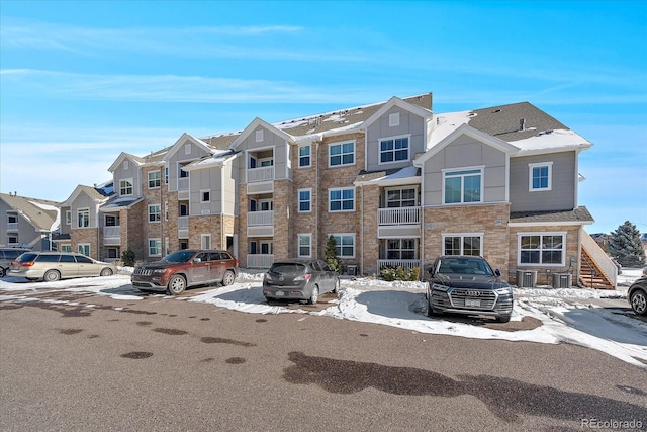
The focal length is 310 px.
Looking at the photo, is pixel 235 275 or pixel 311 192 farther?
pixel 311 192

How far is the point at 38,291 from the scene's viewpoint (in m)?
13.8

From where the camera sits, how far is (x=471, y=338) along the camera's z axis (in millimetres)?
7020

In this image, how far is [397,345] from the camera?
256 inches

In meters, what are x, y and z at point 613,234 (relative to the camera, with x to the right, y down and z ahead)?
(35.45, 2.23, 38.25)

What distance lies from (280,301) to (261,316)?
2.06m

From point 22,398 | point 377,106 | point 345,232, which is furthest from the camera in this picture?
point 377,106

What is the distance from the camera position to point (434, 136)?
20.1m

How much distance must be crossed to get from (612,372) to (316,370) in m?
4.92

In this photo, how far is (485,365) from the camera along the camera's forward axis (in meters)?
5.43

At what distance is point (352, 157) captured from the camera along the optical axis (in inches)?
809

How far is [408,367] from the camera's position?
5.32m

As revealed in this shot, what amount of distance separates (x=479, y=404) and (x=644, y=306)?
30.3ft

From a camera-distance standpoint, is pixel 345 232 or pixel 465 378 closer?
pixel 465 378

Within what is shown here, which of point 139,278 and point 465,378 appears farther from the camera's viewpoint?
point 139,278

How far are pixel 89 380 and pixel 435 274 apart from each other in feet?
27.6

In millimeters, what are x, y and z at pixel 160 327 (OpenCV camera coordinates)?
(-4136, 2817, 7918)

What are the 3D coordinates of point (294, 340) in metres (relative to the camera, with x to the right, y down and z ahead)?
(-0.63, 2.71, 6.82)

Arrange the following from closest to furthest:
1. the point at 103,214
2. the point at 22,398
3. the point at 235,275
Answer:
the point at 22,398 → the point at 235,275 → the point at 103,214

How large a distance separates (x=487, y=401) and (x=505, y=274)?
42.2 feet

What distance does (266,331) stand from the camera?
7543 mm

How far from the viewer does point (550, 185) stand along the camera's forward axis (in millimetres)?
15891

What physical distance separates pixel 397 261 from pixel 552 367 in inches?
492
